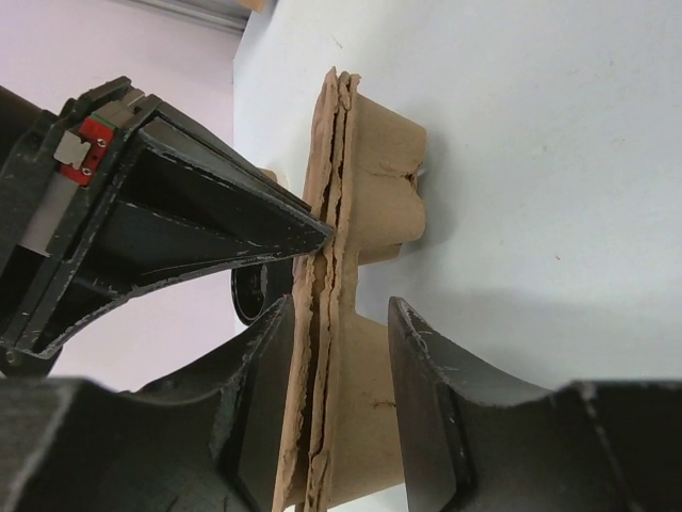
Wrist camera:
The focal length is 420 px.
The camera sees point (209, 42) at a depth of 72.9 centimeters.
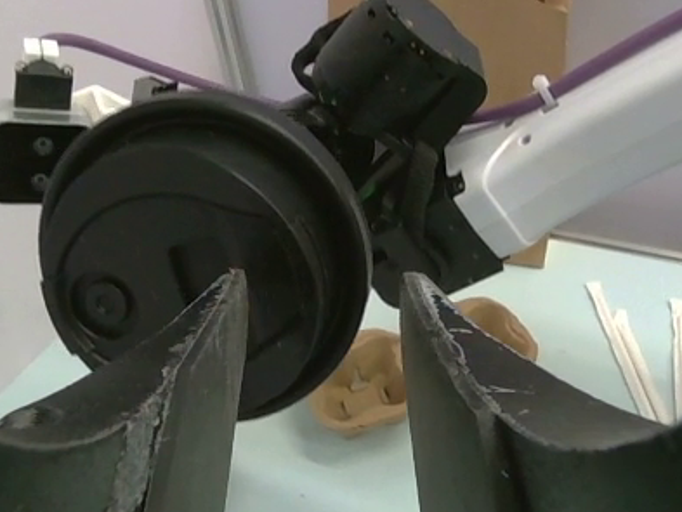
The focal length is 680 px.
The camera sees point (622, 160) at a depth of 31.4 centimeters.
